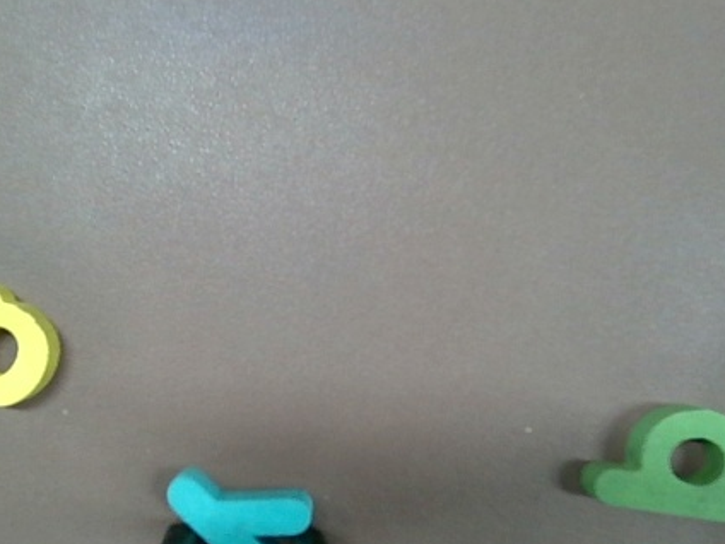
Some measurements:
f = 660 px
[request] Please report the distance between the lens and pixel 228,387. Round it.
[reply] Maybe 6 inches.
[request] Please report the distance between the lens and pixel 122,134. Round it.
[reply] Maybe 6 inches.
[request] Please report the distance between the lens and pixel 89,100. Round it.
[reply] Maybe 6 inches.
